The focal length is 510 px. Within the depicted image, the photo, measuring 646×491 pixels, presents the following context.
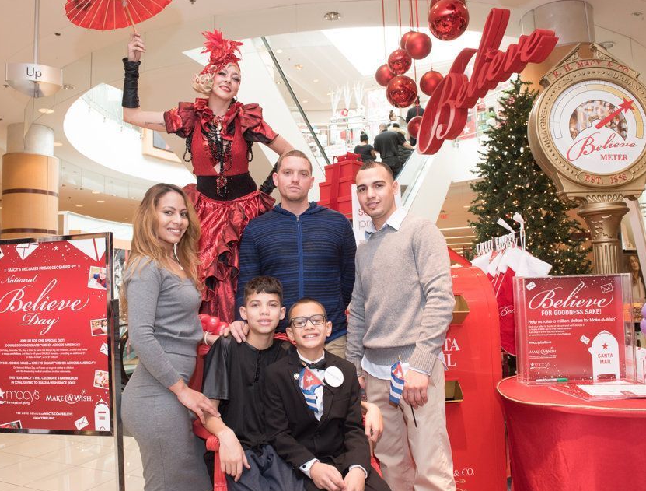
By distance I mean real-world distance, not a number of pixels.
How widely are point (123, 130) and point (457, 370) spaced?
13.3 meters

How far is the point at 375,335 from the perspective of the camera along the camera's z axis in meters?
2.30

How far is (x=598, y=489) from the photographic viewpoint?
1.98 meters

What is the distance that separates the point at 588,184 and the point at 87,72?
673 centimetres

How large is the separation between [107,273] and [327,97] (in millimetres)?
7303

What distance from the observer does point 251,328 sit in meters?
2.22

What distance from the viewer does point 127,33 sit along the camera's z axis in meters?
6.60

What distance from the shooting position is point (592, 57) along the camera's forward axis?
10.4 ft

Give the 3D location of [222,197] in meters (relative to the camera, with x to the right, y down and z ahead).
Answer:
(-0.54, -0.26, 2.76)

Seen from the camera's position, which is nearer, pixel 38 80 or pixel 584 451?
pixel 584 451

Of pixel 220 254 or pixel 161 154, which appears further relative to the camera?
pixel 161 154

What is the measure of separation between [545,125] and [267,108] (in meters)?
4.18

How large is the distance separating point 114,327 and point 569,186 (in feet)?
8.62

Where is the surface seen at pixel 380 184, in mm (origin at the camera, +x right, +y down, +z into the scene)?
(263, -277, 2358)

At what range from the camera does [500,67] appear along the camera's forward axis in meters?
3.46

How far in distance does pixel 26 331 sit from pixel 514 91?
3737 millimetres

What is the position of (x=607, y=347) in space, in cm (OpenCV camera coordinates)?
(131, 47, 238)

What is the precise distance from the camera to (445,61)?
57.6ft

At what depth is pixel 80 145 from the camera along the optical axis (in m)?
11.4

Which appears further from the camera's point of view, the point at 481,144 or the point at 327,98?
the point at 327,98

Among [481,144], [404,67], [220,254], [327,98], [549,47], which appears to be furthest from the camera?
[327,98]

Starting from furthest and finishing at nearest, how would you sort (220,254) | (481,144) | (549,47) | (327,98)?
(327,98), (481,144), (549,47), (220,254)

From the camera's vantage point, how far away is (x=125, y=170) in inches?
551
